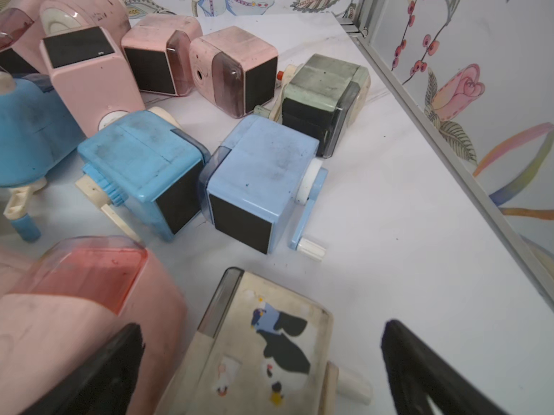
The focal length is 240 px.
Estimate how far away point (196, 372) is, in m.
0.103
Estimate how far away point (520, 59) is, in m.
0.237
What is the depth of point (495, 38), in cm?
25.6
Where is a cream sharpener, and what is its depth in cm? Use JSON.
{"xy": [258, 352], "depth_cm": 10.8}
